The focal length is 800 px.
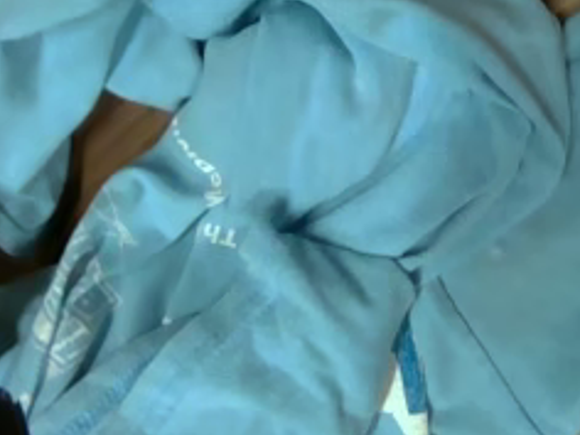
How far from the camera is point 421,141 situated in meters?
0.23

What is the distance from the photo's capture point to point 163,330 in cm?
27.2

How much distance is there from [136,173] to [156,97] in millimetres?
26

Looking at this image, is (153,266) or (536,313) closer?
(536,313)

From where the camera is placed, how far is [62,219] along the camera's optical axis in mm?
324

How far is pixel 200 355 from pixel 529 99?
0.427 ft

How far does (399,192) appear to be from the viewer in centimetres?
24.1

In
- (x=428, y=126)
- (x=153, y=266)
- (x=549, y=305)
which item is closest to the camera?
(x=428, y=126)

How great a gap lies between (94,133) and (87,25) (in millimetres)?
67

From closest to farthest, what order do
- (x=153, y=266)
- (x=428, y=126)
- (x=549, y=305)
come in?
(x=428, y=126)
(x=549, y=305)
(x=153, y=266)

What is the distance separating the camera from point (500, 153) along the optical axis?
229 mm

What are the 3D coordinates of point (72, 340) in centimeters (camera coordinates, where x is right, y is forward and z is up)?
(-7.3, 28.0, -4.1)

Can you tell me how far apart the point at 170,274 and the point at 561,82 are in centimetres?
14.3

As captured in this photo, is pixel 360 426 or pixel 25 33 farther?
pixel 360 426

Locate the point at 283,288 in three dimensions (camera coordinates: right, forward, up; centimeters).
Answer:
(-0.1, 25.3, -2.2)

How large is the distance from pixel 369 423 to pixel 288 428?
0.095 ft

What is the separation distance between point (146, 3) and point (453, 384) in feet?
0.53

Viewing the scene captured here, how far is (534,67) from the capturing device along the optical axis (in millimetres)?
223

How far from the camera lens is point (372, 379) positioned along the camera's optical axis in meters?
0.26

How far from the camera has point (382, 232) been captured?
249 millimetres

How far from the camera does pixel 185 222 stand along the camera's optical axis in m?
0.27

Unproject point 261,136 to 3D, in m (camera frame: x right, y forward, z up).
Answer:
(-0.008, 0.245, 0.025)

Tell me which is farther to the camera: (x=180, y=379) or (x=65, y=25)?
(x=180, y=379)
